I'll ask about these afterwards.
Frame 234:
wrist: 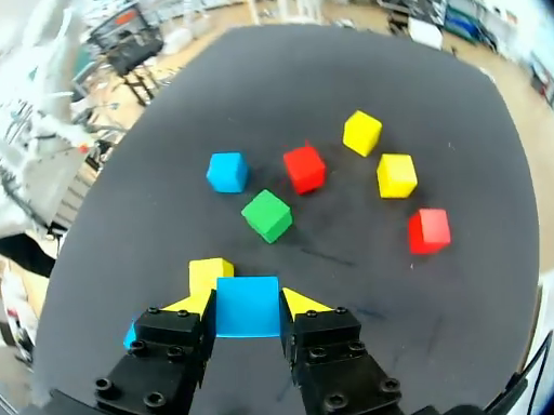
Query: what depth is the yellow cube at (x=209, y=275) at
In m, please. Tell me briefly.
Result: 0.172 m.
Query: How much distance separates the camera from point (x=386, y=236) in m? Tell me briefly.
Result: Depth: 0.194 m.
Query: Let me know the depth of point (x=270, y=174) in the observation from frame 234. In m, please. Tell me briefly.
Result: 0.241 m, roughly.
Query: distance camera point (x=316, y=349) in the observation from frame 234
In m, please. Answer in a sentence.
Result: I'd estimate 0.063 m.
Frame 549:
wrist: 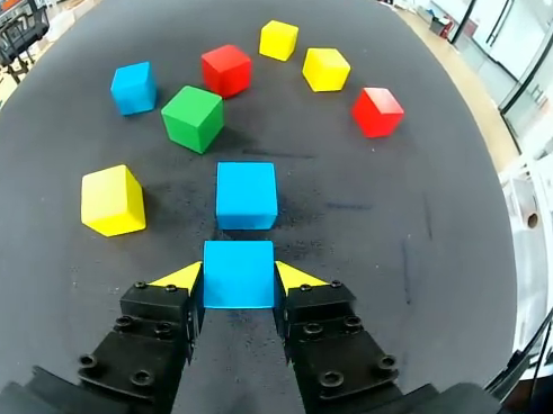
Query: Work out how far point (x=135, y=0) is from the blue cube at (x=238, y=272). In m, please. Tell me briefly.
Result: approx 0.476 m
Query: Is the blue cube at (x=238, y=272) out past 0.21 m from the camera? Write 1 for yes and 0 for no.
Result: 0
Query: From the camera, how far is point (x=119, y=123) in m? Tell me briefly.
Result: 0.153 m or so.
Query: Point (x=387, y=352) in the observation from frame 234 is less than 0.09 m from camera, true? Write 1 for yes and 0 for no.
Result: 0
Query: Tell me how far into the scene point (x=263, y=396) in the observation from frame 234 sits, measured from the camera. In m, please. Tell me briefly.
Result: Roughly 0.149 m from the viewpoint.
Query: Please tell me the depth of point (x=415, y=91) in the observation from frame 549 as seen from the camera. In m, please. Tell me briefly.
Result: Estimated at 0.233 m.
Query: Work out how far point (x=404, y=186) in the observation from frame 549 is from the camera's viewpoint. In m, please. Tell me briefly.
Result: Estimated at 0.175 m.
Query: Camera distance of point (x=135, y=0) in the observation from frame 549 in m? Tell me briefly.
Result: Maybe 0.244 m.
